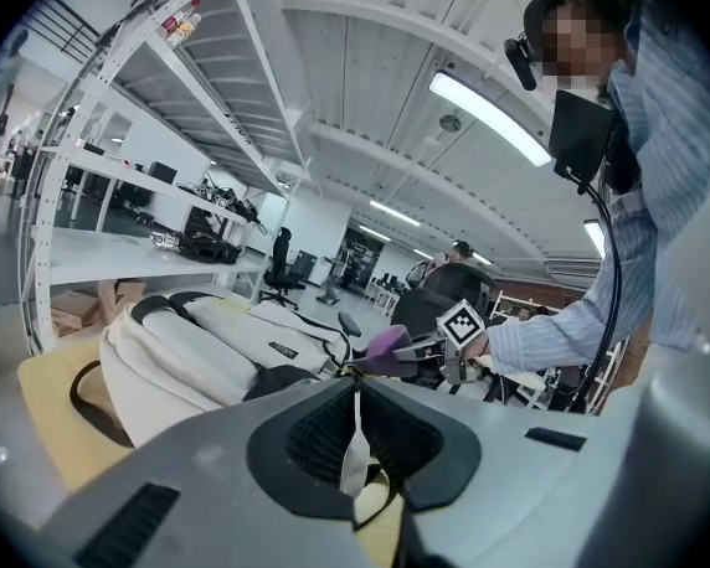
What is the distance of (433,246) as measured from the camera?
4607 mm

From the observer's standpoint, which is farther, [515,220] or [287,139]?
[515,220]

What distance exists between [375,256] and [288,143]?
3627mm

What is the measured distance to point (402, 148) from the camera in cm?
240.6

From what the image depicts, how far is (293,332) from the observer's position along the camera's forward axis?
386 millimetres

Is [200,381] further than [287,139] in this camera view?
No

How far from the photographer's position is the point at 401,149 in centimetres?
243.8

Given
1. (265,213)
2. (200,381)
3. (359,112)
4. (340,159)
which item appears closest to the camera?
(200,381)

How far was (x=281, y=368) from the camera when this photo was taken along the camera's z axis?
180 millimetres

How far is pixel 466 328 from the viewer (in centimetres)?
31.8

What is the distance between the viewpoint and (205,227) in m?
3.560

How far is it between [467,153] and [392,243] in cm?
292.8

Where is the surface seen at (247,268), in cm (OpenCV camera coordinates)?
(-105.6, -15.6, 170.3)

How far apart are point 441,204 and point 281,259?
3.155m

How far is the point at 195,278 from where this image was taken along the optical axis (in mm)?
1719

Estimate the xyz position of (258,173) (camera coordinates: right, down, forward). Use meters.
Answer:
(-0.800, -0.932, 1.343)

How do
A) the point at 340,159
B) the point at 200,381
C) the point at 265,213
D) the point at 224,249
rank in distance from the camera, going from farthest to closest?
the point at 265,213, the point at 340,159, the point at 224,249, the point at 200,381

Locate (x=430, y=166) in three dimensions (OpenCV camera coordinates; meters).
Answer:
(1.163, -1.827, 2.547)

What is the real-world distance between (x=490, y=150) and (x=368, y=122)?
5.312ft

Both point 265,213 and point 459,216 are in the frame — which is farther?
point 265,213

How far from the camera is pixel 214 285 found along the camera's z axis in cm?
194.3

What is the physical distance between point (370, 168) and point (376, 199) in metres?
1.229

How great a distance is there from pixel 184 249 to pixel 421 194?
3752 millimetres
